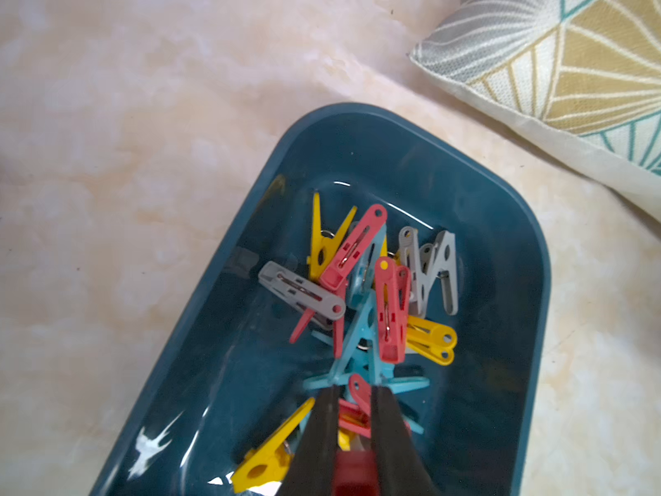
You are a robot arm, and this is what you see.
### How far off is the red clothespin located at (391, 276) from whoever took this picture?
Approximately 6.2 in

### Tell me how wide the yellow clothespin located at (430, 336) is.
Approximately 1.0 in

